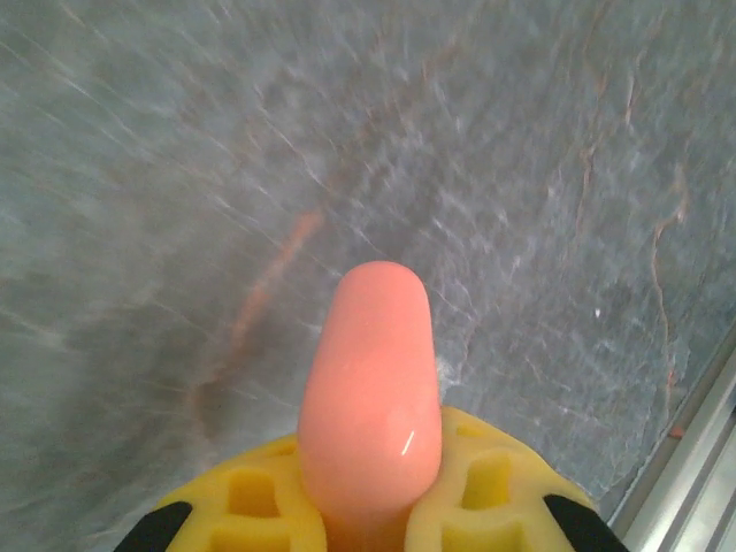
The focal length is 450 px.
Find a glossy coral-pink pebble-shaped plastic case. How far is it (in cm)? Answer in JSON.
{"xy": [370, 381], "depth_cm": 6.7}
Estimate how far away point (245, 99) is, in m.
0.158
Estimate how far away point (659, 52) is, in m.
0.274
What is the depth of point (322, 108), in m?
0.171
